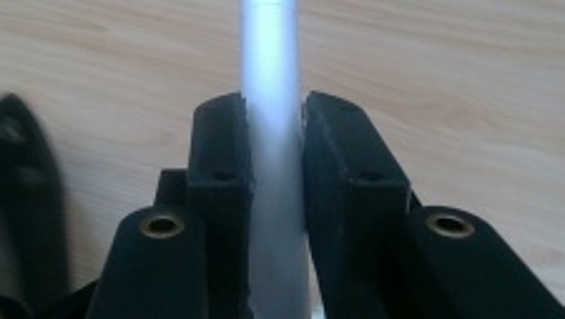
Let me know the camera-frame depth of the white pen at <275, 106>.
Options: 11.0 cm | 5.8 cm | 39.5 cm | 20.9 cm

11.0 cm

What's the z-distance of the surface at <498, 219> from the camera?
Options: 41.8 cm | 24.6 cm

24.6 cm

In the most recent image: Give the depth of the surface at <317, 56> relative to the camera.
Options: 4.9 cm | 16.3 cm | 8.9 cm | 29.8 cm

29.8 cm

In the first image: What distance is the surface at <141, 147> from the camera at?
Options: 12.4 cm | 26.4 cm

26.4 cm

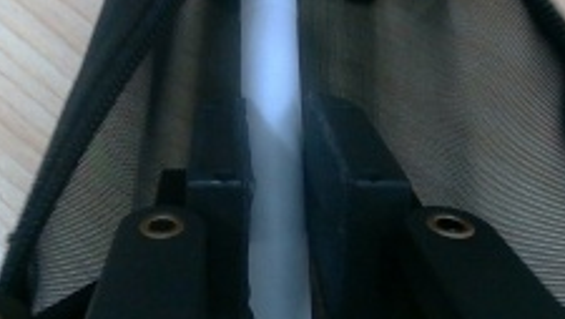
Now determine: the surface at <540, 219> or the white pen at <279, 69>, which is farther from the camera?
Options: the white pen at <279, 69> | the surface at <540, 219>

the surface at <540, 219>

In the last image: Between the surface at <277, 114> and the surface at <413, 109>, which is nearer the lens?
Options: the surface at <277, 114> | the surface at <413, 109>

the surface at <277, 114>

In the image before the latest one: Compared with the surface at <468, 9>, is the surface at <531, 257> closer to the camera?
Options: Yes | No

Yes

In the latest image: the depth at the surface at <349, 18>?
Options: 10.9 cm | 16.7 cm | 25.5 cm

16.7 cm

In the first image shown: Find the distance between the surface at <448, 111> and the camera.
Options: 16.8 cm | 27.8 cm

27.8 cm

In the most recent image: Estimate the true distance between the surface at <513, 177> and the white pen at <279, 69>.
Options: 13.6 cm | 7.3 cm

7.3 cm

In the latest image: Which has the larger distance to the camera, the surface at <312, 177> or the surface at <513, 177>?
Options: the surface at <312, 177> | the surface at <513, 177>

the surface at <513, 177>

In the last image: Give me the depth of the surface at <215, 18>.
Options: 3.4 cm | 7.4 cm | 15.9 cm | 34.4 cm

15.9 cm

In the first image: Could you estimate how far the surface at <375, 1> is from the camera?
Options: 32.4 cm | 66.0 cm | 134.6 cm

32.4 cm

